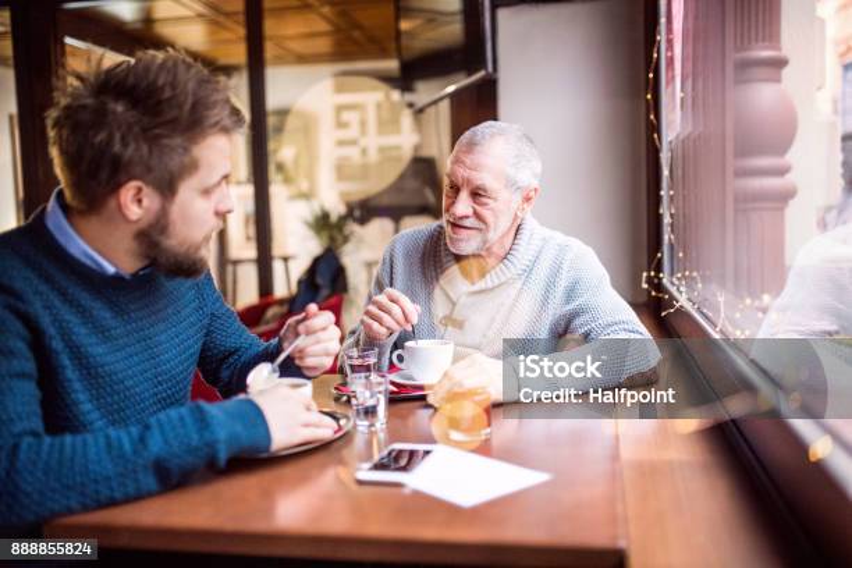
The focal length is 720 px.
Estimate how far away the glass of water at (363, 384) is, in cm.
116.3
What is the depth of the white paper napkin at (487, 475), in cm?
91.1
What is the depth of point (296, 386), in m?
1.09
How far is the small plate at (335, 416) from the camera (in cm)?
109.6
